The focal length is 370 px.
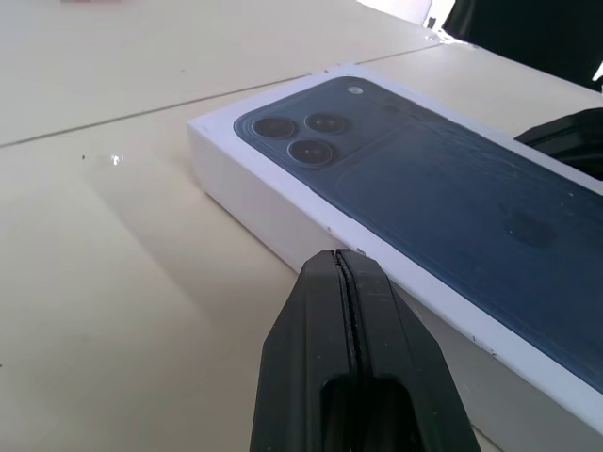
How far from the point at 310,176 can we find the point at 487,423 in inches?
3.34

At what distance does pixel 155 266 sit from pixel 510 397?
4.80 inches

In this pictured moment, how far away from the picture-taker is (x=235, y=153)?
0.408 feet

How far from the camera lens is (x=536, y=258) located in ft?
0.349

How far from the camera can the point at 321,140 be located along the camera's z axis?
0.137 metres

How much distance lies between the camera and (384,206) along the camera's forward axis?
0.115 m

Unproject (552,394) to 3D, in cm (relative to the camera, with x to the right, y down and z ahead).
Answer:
(5.3, 3.5, 7.9)

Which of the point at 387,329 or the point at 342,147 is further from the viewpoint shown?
the point at 342,147

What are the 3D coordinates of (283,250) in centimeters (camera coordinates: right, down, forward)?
(-0.7, 0.7, 13.3)

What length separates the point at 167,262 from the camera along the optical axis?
14.6 centimetres

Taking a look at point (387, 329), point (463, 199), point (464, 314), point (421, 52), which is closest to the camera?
point (387, 329)

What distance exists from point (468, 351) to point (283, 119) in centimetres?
10.2

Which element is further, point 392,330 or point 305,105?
point 305,105

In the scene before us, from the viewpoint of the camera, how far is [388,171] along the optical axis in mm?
128

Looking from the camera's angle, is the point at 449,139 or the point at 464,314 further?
the point at 449,139

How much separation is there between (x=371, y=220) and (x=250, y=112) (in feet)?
0.223

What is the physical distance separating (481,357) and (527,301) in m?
0.021

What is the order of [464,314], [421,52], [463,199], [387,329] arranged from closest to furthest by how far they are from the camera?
[387,329], [464,314], [463,199], [421,52]

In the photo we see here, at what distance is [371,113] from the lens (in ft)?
0.509

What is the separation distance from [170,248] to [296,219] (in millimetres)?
65

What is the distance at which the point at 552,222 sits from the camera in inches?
4.66

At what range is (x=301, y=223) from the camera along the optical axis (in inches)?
4.41

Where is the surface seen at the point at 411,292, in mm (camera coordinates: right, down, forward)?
(27, 15, 91)
